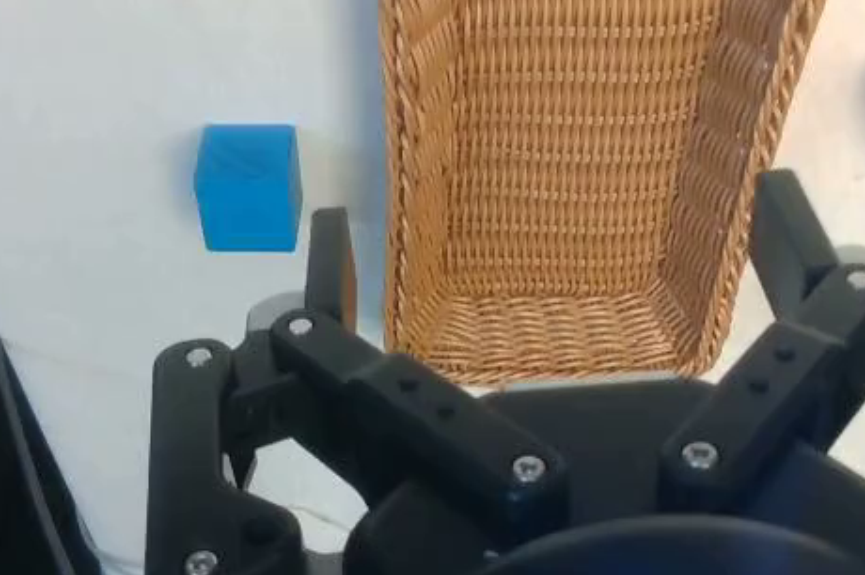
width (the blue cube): 6 centimetres.
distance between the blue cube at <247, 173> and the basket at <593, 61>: 19 centimetres.
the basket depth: 57 centimetres.
